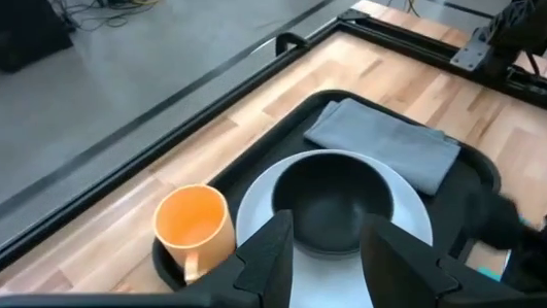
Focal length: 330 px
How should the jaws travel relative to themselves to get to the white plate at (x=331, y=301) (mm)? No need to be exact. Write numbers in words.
right thirty-one millimetres; down two hundred thirty-six millimetres; forward two hundred twenty-eight millimetres

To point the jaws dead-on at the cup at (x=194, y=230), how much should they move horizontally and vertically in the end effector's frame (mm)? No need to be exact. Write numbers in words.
left one hundred forty-eight millimetres; down one hundred seventy-five millimetres

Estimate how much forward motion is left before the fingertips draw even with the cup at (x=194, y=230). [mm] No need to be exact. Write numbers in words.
two hundred ninety-two millimetres

